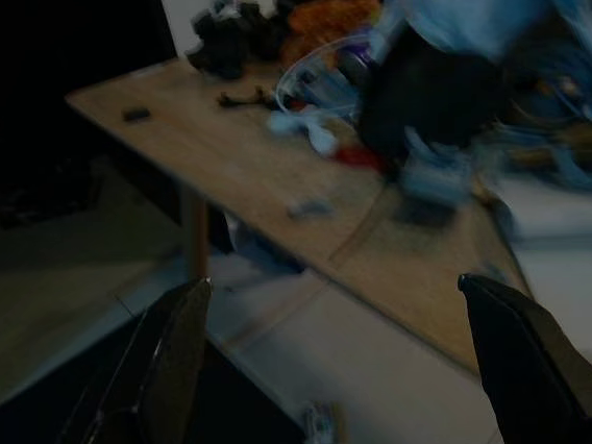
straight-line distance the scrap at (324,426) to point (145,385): 94.6 cm
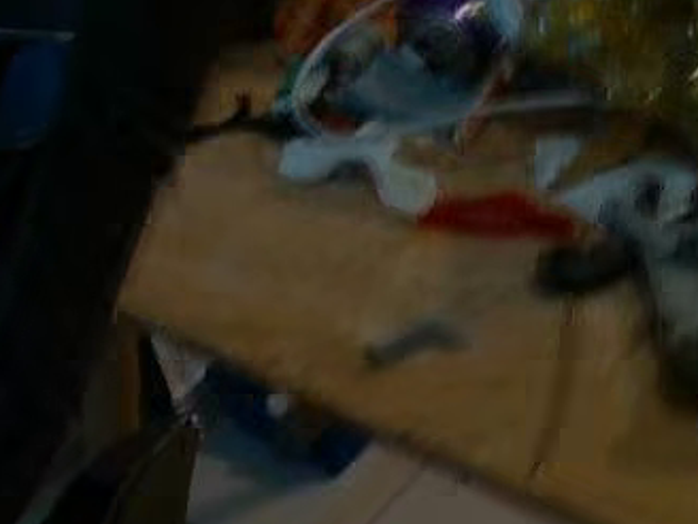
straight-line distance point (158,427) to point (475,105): 37.2 cm
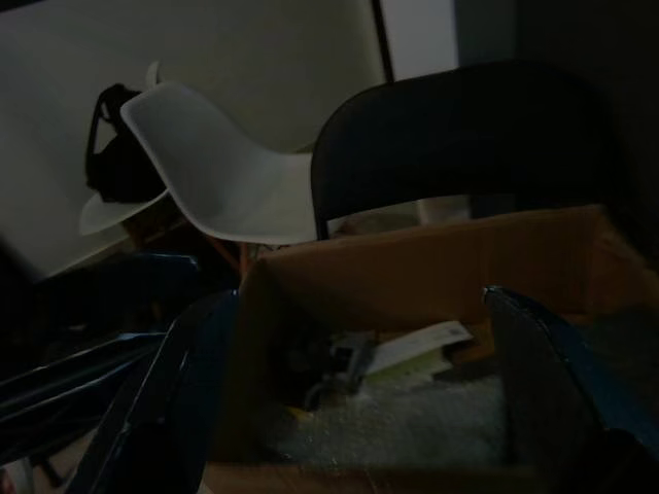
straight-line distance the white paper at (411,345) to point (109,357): 45.9 cm
